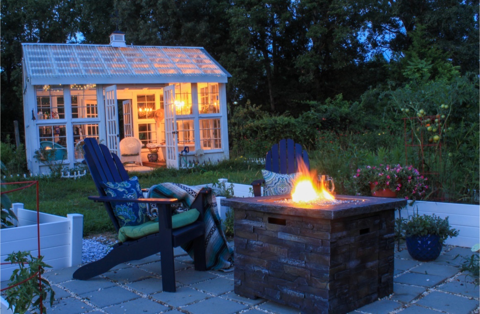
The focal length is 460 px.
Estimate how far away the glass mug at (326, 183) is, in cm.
324.2
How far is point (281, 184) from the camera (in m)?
4.598
